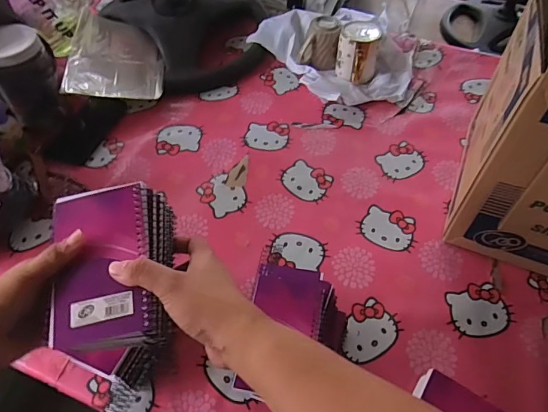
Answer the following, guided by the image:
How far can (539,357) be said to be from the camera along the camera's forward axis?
20.69 inches

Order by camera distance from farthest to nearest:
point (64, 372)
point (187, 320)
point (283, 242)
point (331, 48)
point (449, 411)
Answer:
point (331, 48) → point (283, 242) → point (64, 372) → point (449, 411) → point (187, 320)

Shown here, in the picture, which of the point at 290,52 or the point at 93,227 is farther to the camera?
the point at 290,52

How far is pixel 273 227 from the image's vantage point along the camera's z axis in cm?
65.0

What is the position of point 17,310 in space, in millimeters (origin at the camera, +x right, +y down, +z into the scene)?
(-209, 85, 341)

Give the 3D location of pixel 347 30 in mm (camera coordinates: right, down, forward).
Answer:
(139, -330, 790)

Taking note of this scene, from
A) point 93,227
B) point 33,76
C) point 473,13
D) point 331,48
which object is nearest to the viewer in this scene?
point 93,227

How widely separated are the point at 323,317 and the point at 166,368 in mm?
209

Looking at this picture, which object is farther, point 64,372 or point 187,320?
point 64,372

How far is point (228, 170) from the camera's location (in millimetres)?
716

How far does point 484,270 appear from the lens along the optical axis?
60.2 cm

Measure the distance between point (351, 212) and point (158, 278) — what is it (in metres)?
0.400

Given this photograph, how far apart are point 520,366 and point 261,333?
1.304 feet

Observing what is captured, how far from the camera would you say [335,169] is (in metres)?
0.713

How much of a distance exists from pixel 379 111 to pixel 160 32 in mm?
472

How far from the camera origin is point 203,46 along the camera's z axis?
86.9 centimetres

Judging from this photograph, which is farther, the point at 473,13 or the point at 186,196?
the point at 473,13

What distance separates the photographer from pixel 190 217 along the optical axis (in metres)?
0.657

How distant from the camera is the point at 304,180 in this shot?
0.700 m

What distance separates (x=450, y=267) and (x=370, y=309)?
138 mm

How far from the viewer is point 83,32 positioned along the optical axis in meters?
0.850

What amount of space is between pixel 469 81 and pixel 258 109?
1.403 ft

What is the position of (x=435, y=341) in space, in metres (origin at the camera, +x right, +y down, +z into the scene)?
(0.210, 0.176, 0.544)
